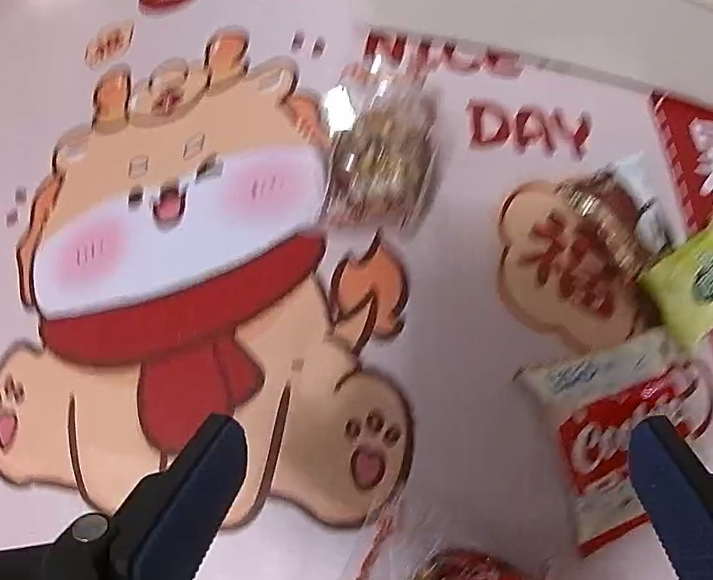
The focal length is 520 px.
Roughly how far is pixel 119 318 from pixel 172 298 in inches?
1.10

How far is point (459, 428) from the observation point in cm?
19.9

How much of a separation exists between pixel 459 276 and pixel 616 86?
0.17 metres

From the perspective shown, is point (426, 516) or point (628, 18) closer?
point (426, 516)

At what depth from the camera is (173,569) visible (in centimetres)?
7.9

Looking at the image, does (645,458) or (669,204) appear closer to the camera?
(645,458)

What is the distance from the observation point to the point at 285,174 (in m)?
0.25

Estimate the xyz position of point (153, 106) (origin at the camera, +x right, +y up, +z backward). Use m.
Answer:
(-0.119, 0.103, -0.269)

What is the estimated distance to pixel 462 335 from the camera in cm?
21.4

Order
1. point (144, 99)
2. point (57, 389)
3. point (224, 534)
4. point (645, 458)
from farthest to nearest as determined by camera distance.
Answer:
1. point (144, 99)
2. point (57, 389)
3. point (224, 534)
4. point (645, 458)

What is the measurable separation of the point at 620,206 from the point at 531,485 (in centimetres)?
13.2

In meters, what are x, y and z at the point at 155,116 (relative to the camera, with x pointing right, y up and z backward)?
(-0.116, 0.095, -0.266)

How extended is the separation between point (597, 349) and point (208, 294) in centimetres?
17.3

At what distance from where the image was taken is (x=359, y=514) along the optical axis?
0.614 ft

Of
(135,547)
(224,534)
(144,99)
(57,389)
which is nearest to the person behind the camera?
(135,547)

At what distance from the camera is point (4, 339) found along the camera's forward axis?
0.22 metres

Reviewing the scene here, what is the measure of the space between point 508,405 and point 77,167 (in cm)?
25.3

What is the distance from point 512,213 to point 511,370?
7.6cm

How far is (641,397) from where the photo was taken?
184 millimetres

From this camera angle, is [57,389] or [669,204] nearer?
[57,389]

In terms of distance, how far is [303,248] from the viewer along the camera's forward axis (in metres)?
0.23

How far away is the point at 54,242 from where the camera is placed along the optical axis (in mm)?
237

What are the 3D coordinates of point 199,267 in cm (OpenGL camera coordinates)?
(-7.2, 1.0, -22.9)
